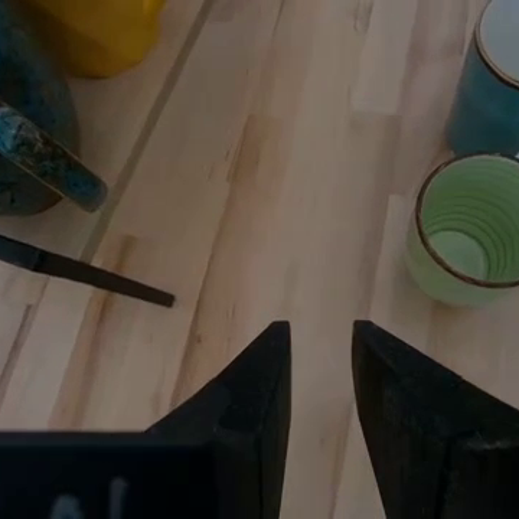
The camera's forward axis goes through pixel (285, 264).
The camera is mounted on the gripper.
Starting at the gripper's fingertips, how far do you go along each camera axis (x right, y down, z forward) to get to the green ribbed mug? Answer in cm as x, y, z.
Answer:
(13.9, -4.4, 23.3)
